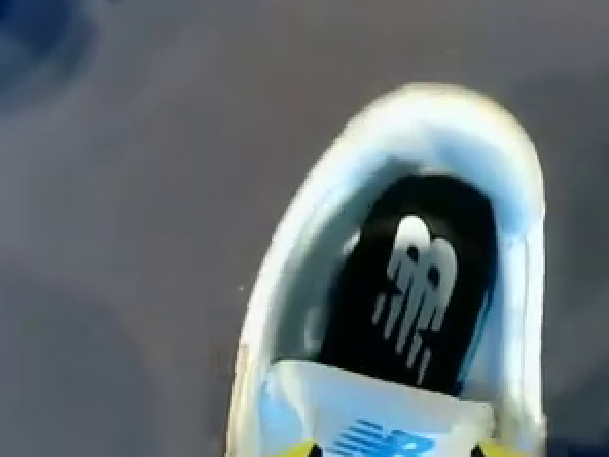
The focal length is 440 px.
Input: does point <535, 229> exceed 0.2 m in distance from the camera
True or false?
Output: False.
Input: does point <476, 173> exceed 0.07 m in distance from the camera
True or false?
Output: True.
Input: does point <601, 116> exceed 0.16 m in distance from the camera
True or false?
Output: True.
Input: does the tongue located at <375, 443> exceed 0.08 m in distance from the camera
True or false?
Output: True.
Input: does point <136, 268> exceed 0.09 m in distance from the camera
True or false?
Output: True.
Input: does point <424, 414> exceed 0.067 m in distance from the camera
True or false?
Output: True.
